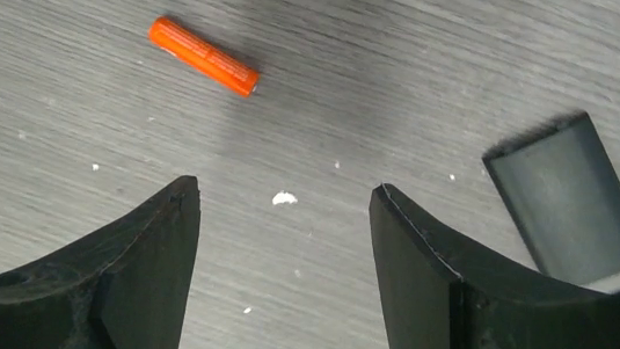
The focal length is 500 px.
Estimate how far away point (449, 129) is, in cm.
18.8
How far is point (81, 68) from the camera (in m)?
0.20
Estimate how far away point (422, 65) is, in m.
0.18
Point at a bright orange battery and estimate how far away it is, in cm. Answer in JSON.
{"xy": [173, 37], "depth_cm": 18.1}
